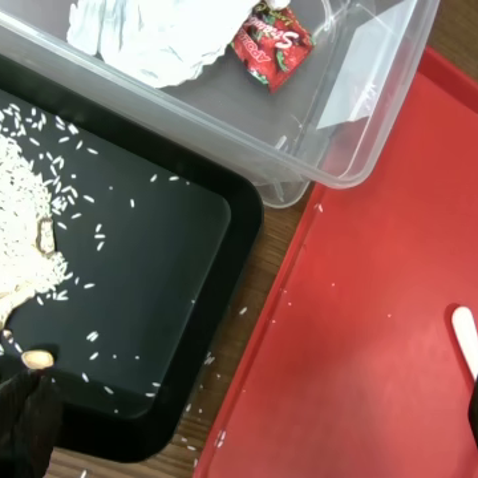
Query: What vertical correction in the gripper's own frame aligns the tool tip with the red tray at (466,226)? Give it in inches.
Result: Down: 3.3 inches
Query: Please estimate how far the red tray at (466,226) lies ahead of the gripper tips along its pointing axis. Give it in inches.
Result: 11.0 inches
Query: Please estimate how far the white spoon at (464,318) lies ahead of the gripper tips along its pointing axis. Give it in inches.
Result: 9.3 inches
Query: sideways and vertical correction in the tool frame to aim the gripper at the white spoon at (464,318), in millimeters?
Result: Right: 174 millimeters, down: 154 millimeters
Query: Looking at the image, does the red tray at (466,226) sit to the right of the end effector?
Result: Yes
